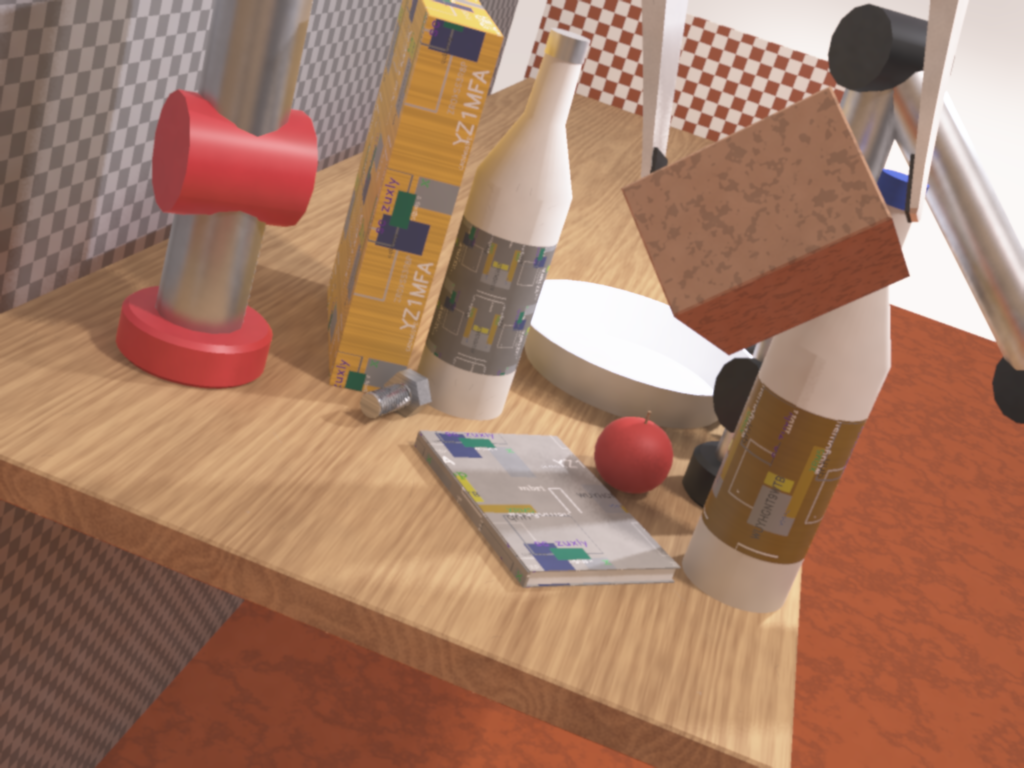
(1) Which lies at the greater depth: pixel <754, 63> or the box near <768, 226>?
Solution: pixel <754, 63>
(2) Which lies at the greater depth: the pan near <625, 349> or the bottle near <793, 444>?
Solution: pan
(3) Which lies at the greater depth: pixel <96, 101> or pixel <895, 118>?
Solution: pixel <96, 101>
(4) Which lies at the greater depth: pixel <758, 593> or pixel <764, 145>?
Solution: pixel <758, 593>
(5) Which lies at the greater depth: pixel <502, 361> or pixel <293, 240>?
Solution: pixel <293, 240>
